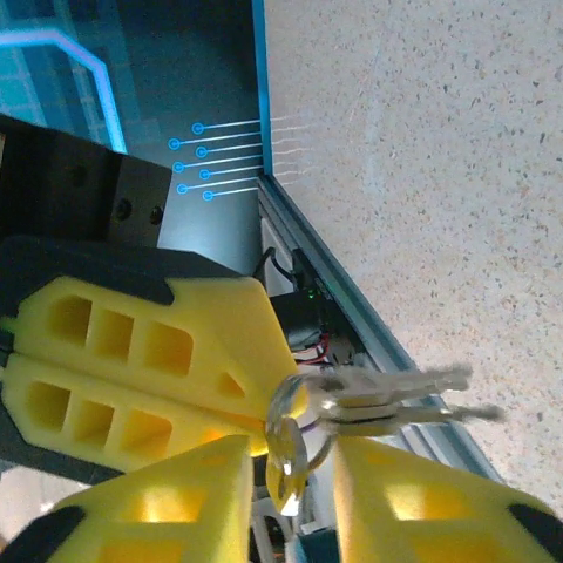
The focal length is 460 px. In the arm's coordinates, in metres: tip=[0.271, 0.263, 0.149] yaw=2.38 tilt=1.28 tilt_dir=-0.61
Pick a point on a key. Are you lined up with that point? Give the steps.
Key: pixel (286, 455)
Going straight down, the gripper lands at: (292, 456)
Offset right in the picture ≈ 0.004 m
Offset up in the picture ≈ 0.006 m
Picture right, in the arm's axes = (cos(yaw), sin(yaw)) = (cos(2.38), sin(2.38)) = (-0.724, 0.690)
Picture up, in the arm's axes = (-sin(yaw), cos(yaw)) = (-0.690, -0.724)
Move = offset right × picture right + offset up × picture up = 0.004 × (-0.724, 0.690) + 0.006 × (-0.690, -0.724) = (-0.007, -0.002) m
Goal = tip + move = (0.271, 0.263) + (-0.007, -0.002) = (0.264, 0.261) m
Distance to move = √((-0.007)² + (-0.002)²) = 0.007 m
Lined up (within 0.02 m)? 0.007 < 0.02, so yes
